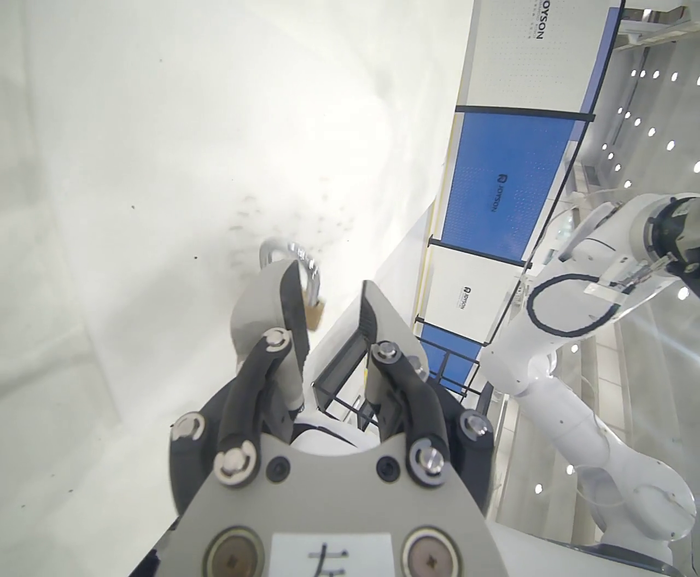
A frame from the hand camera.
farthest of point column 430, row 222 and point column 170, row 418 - Point column 430, row 222.
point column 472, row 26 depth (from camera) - 199.6cm.
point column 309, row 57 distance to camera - 14.7cm.
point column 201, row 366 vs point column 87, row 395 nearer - Point column 87, row 395.
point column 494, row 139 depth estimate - 240.0cm.
